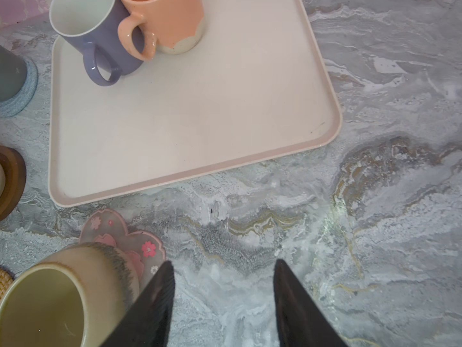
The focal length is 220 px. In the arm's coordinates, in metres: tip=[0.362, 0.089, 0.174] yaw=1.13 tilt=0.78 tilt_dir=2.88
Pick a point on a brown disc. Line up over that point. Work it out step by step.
Brown disc: pixel (12, 175)
Where the gripper would land: (245, 240)
Error right in the picture ≈ -0.326 m
Error up in the picture ≈ 0.079 m
Picture right, in the arm's axes = (cos(yaw), sin(yaw)) = (cos(1.13), sin(1.13)) = (0.427, 0.904)
Picture up, in the arm's axes = (-sin(yaw), cos(yaw)) = (-0.904, 0.427)
Move = error right × picture right + error up × picture up = -0.326 × (0.427, 0.904) + 0.079 × (-0.904, 0.427) = (-0.211, -0.261) m
Goal = tip + move = (0.362, 0.089) + (-0.211, -0.261) = (0.151, -0.172) m
Distance to move = √((-0.211)² + (-0.261)²) = 0.336 m
Lined up already (within 0.02 m)? 0.336 ≥ 0.02, so no
